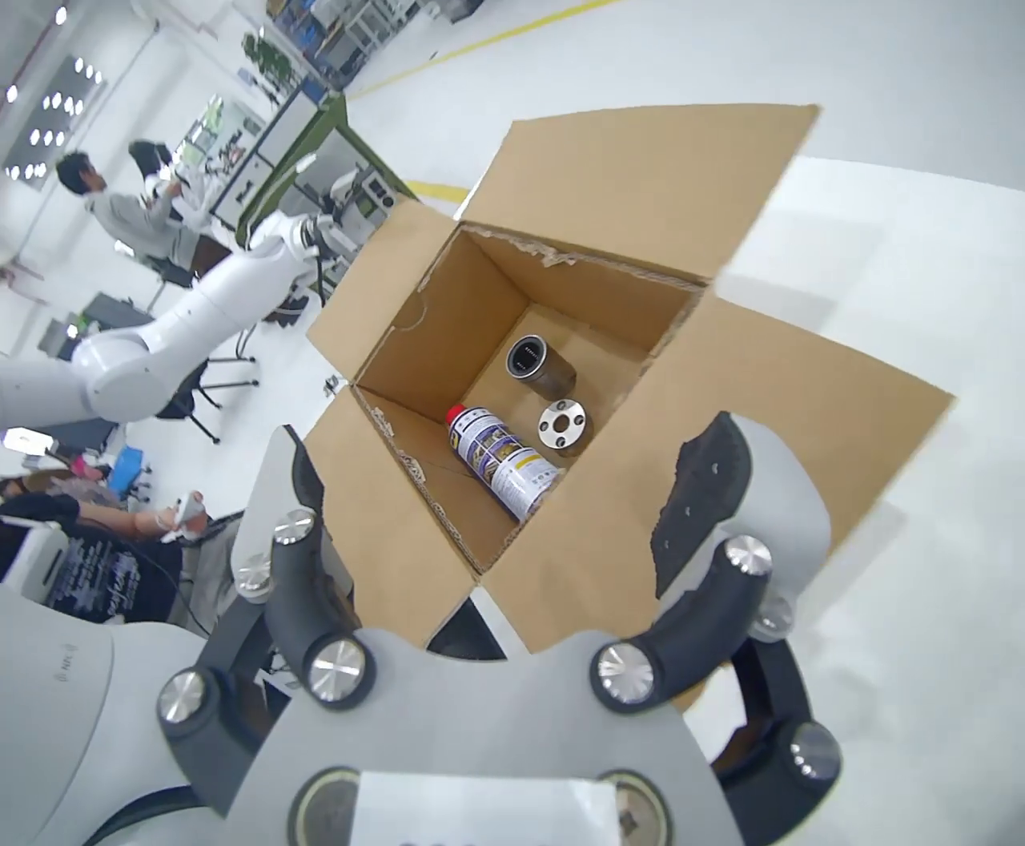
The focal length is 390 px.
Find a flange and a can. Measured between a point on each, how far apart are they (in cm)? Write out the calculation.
Flange: pixel (562, 426), depth: about 42.4 cm
Can: pixel (501, 460), depth: about 39.4 cm
Gap in the image plane: about 7.5 cm
Depth gap = 42.4 - 39.4 = 3.0 cm
Total distance = sqrt(gap in the image plane^2 + depth gap^2) = sqrt(7.5^2 + 3.0^2) = 8.1 cm
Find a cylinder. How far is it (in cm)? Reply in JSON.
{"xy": [541, 368], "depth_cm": 39.9}
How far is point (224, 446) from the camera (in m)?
2.751
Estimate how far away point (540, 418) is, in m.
0.433
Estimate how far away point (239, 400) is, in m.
2.934
